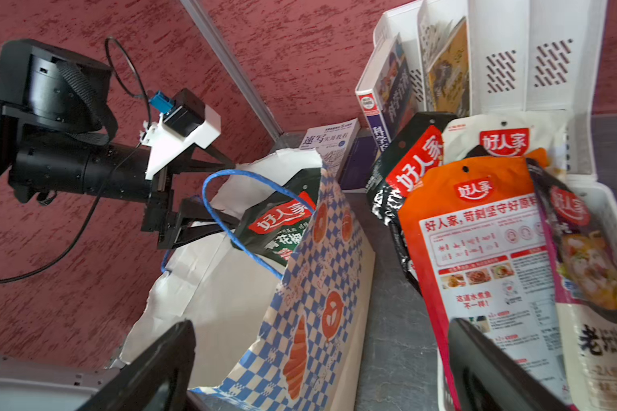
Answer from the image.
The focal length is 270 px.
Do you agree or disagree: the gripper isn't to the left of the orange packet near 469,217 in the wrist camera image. disagree
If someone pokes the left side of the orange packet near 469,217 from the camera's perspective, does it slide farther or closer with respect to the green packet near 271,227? farther
